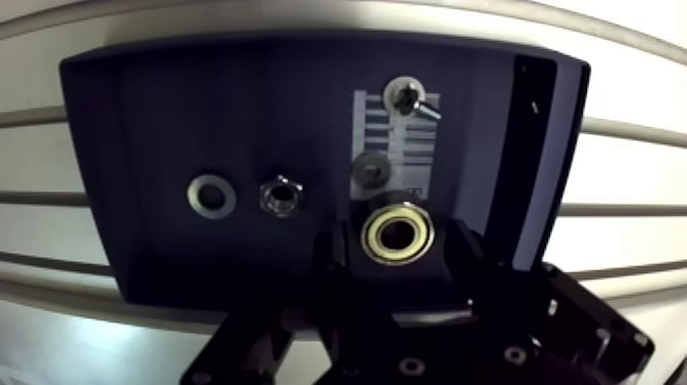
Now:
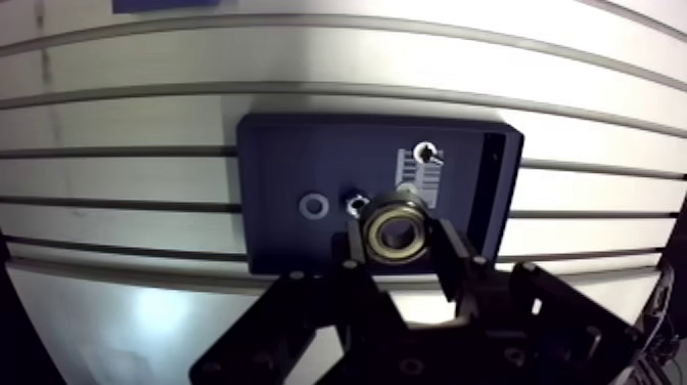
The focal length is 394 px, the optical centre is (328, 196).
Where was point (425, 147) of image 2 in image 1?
[405, 87]
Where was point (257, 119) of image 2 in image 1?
[99, 51]
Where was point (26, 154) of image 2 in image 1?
out of view
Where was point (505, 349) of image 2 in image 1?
on the gripper
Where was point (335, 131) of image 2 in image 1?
[235, 62]
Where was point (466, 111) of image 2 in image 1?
[480, 24]
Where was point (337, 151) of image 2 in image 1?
[241, 98]
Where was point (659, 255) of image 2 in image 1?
out of view
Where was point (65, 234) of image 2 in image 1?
out of view
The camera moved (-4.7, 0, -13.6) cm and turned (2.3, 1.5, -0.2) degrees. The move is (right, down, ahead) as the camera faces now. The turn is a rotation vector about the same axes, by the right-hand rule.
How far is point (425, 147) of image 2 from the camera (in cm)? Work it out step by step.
In image 1: (405, 87)
Lens distortion: small
Corrected for the turn = (405, 87) rotated by (-2.3, -1.5, 0.2) degrees = (394, 105)
Parallax in y = 105 − 147 = -42 px
Pixels from centre = 105 − 196 = -91 px
Depth = (focal length × move down − pixels from centre × move ahead) / parallax = (394 × 0 − (-91) × (-13.6)) / (-42) = (0 − 1237.6) / (-42) = -1237.6 / (-42) = 29.5 cm
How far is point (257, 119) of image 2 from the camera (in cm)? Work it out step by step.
In image 1: (99, 51)
Lens distortion: too large to triangulate
Estimated depth ≈ 26.9 cm
